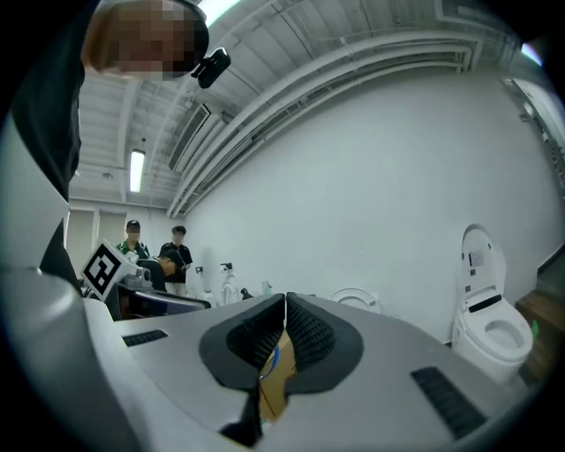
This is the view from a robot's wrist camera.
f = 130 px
<question>Which sits closer to the camera, the seat at (355, 299) or the spot at (308, 129), in this frame? Tell me briefly.</question>
<answer>Should be the seat at (355, 299).</answer>
<question>Depth to the spot at (210, 280), please. Tell me briefly.</question>
<answer>Estimated at 2.50 m.</answer>
<question>Distance of the spot at (308, 129) relative to the seat at (355, 299)? Tell me briefly.</question>
<answer>1.74 m or so.</answer>
<question>checking depth order, the spot at (326, 154) or the spot at (282, 122) nearer the camera? Tell me briefly.</question>
<answer>Should be the spot at (326, 154).</answer>
